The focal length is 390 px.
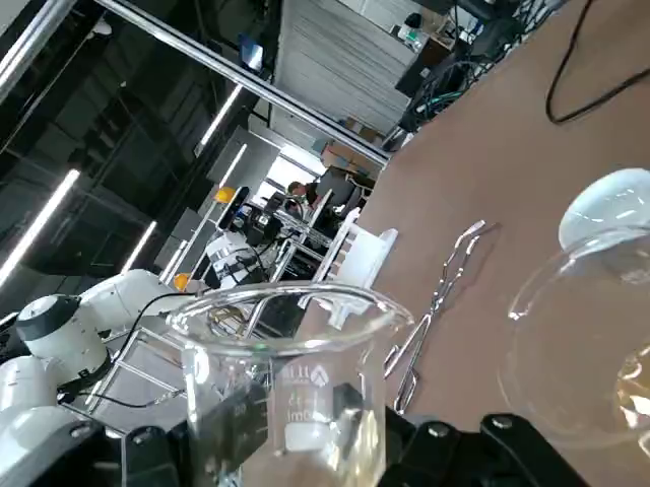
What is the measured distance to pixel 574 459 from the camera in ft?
0.704

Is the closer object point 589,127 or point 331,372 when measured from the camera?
point 331,372

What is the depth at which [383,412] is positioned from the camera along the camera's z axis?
0.112m

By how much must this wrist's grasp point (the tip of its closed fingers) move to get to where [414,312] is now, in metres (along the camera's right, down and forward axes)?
(0.124, 0.034, 0.357)

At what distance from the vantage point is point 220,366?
0.099 metres

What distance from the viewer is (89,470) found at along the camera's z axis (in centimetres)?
8.9

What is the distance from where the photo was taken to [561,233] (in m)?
0.283

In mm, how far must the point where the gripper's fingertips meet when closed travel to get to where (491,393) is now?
211

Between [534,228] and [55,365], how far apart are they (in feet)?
2.328

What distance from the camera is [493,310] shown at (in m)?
0.358

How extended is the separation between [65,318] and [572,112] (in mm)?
769

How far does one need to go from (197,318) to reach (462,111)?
2.689 ft

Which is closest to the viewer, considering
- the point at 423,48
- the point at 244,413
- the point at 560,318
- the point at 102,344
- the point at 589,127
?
the point at 244,413

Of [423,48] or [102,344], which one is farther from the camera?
[423,48]

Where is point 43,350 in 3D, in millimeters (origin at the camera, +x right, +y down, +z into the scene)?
(-451, 168, 621)

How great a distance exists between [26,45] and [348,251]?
1.207 metres

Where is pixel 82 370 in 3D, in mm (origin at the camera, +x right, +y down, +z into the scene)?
(-402, 208, 644)

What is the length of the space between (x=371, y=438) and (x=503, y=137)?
54.0cm

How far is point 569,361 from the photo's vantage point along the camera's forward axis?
25.2 cm

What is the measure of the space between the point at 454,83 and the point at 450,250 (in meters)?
0.605

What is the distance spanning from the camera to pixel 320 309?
0.136 metres

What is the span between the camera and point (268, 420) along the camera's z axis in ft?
0.320

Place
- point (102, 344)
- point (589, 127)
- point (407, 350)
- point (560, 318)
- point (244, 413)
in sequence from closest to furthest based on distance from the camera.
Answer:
point (244, 413)
point (560, 318)
point (589, 127)
point (407, 350)
point (102, 344)

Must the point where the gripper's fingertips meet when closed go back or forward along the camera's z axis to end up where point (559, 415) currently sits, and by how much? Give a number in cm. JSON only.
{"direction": "forward", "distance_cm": 8.1}

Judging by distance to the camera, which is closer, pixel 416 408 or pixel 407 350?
pixel 416 408

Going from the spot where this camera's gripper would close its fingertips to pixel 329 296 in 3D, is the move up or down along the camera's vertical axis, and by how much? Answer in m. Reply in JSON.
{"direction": "up", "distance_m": 0.036}

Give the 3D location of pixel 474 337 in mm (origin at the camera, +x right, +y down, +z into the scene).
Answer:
(138, 86, 364)
